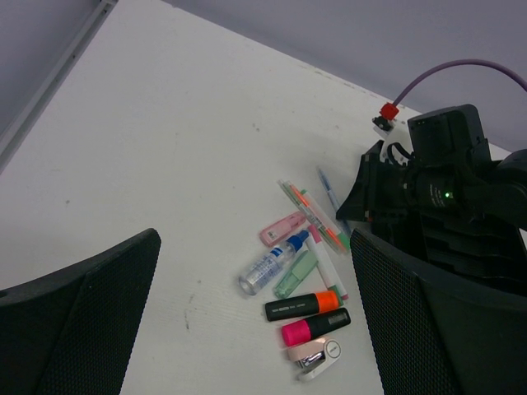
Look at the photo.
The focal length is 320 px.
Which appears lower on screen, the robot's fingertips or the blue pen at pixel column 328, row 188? In the photo, the robot's fingertips appear lower than the blue pen at pixel column 328, row 188.
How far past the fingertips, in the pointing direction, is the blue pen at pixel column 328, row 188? 307 mm along the approach axis.
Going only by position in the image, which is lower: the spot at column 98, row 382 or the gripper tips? The spot at column 98, row 382 is lower in the image.
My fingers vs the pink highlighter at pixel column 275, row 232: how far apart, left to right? 19 mm to the right.
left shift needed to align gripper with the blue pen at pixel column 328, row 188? no
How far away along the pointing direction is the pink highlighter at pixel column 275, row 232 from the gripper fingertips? Around 197 mm to go.
